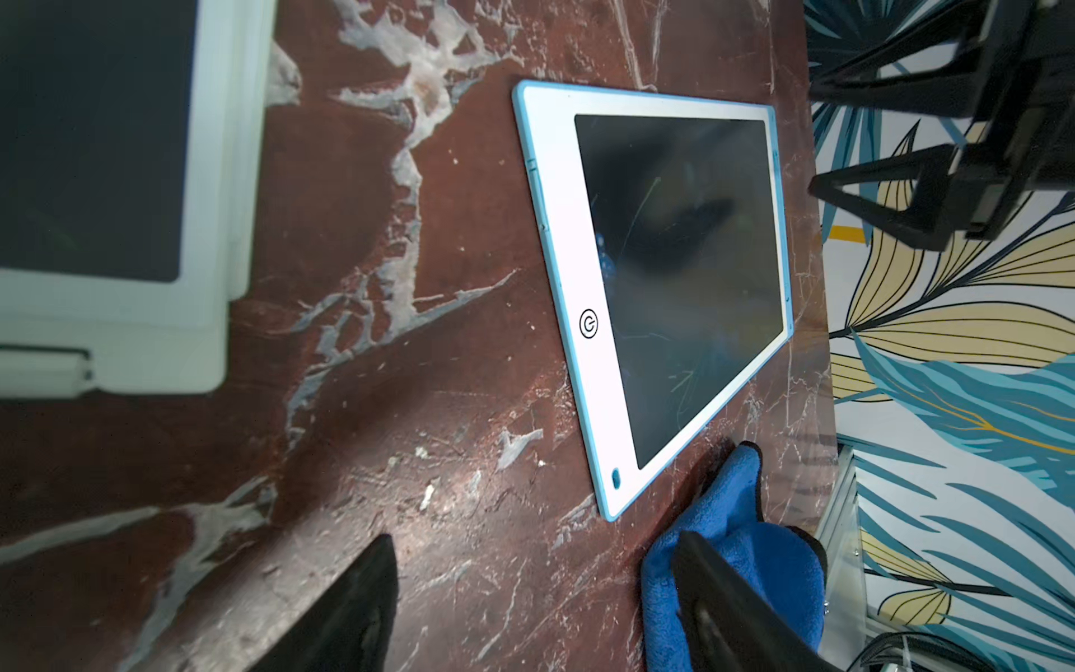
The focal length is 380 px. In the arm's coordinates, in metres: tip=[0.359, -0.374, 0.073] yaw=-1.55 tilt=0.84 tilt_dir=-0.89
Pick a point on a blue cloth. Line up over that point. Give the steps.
Blue cloth: pixel (778, 563)
Spot straight below the gripper: (441, 488)
Error right in the image: about 0.211 m
Error up in the image: about -0.086 m
Image right, in the arm's axes = (cos(yaw), sin(yaw)) = (cos(-1.55), sin(-1.55)) = (0.021, -1.000)
Image up, in the arm's axes = (-sin(yaw), cos(yaw)) = (1.000, 0.021)
Move = error right * image right + error up * image up = 0.211 * (0.021, -1.000) + (-0.086) * (1.000, 0.021) = (-0.082, -0.213) m
Target = tip + move = (0.359, -0.374) + (-0.082, -0.213) = (0.277, -0.587) m
Distance to move = sqrt((-0.082)^2 + (-0.213)^2) = 0.228 m
Lined up before moving (within 0.02 m)? 0.228 >= 0.02, so no
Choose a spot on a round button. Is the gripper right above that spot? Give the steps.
Round button: pixel (588, 323)
Spot straight below the gripper: (441, 488)
Error right in the image: about 0.070 m
Error up in the image: about 0.056 m
Image right, in the arm's axes = (cos(yaw), sin(yaw)) = (cos(-1.55), sin(-1.55)) = (0.021, -1.000)
Image up, in the arm's axes = (-sin(yaw), cos(yaw)) = (1.000, 0.021)
Move = error right * image right + error up * image up = 0.070 * (0.021, -1.000) + 0.056 * (1.000, 0.021) = (0.057, -0.069) m
Target = tip + move = (0.359, -0.374) + (0.057, -0.069) = (0.416, -0.443) m
Distance to move = sqrt(0.057^2 + (-0.069)^2) = 0.089 m
Lined up (within 0.02 m)? 0.089 >= 0.02, so no
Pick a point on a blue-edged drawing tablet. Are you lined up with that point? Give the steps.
Blue-edged drawing tablet: pixel (655, 173)
Spot straight below the gripper: (441, 488)
Error right in the image: about 0.124 m
Error up in the image: about 0.134 m
Image right, in the arm's axes = (cos(yaw), sin(yaw)) = (cos(-1.55), sin(-1.55)) = (0.021, -1.000)
Image up, in the arm's axes = (-sin(yaw), cos(yaw)) = (1.000, 0.021)
Move = error right * image right + error up * image up = 0.124 * (0.021, -1.000) + 0.134 * (1.000, 0.021) = (0.137, -0.121) m
Target = tip + move = (0.359, -0.374) + (0.137, -0.121) = (0.496, -0.495) m
Distance to move = sqrt(0.137^2 + (-0.121)^2) = 0.183 m
Lined up (within 0.02 m)? 0.183 >= 0.02, so no
